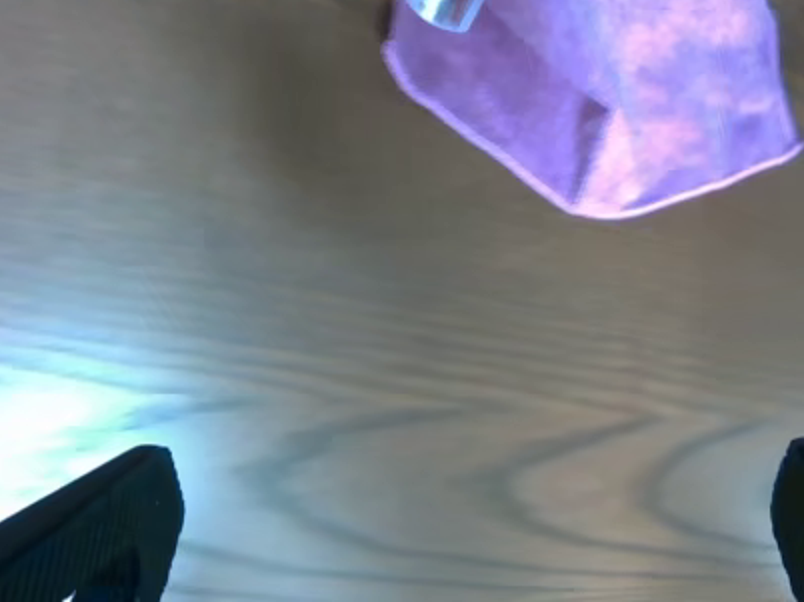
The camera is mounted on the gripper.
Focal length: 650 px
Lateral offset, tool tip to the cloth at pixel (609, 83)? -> 6.8 centimeters to the right
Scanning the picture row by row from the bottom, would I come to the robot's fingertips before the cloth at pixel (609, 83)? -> yes
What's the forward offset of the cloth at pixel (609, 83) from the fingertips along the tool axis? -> roughly 23.6 centimeters
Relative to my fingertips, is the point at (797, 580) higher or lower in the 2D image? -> lower
